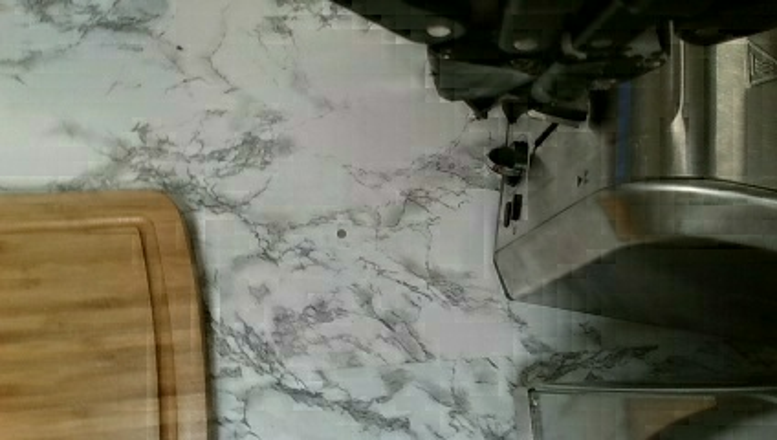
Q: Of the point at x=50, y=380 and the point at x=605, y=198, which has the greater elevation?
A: It's the point at x=605, y=198.
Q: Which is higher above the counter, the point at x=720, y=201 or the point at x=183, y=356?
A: It's the point at x=720, y=201.
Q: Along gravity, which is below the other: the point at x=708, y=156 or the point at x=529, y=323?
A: It's the point at x=529, y=323.
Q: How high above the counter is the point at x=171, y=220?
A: It's 2.0 cm up.
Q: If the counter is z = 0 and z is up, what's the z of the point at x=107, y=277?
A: It's 1.9 cm up.
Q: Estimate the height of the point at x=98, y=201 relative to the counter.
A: It's 1.9 cm up.
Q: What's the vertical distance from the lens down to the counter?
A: The camera is at 36.9 cm.
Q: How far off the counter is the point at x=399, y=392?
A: It's 0.0 cm up.
